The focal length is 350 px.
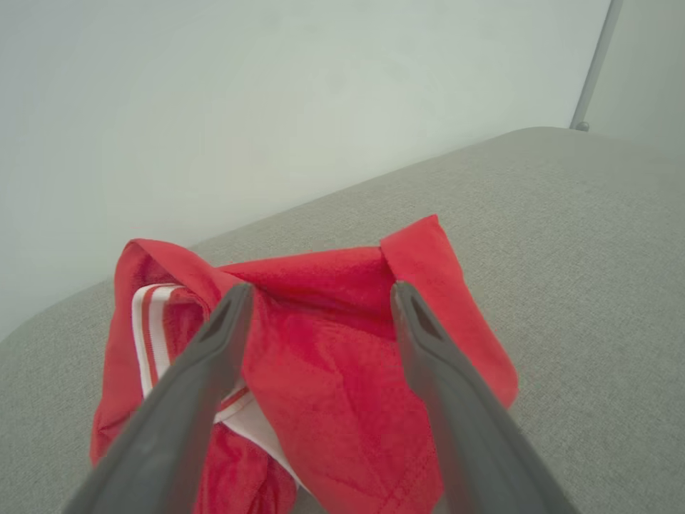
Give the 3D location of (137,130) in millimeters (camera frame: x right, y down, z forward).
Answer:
(-210, -129, 354)

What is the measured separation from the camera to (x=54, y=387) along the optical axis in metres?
0.201

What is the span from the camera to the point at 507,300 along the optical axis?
0.258m

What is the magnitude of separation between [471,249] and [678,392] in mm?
173

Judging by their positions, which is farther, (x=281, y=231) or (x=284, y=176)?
(x=284, y=176)

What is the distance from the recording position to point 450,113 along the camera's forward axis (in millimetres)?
594

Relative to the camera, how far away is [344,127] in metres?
0.495

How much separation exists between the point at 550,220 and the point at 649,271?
0.318 ft

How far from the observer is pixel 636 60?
744 mm

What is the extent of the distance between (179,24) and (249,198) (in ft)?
0.653

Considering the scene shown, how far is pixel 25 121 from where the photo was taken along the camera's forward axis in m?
0.296

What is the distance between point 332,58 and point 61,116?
0.981 ft

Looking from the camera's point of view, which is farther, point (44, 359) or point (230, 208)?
point (230, 208)

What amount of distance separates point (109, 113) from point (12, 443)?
29.4 centimetres

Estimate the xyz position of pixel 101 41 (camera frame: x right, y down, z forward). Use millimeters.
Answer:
(-213, -192, 304)

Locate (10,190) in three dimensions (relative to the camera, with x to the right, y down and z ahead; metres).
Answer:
(-0.315, -0.065, 0.312)

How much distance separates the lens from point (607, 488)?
15.6cm

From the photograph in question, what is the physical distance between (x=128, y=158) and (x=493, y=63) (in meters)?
0.574

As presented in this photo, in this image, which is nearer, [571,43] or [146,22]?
[146,22]

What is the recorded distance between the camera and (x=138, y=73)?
33.2cm

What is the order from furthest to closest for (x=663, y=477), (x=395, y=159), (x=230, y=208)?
(x=395, y=159)
(x=230, y=208)
(x=663, y=477)

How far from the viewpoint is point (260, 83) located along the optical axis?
40.2cm

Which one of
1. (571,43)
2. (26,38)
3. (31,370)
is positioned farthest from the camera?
(571,43)
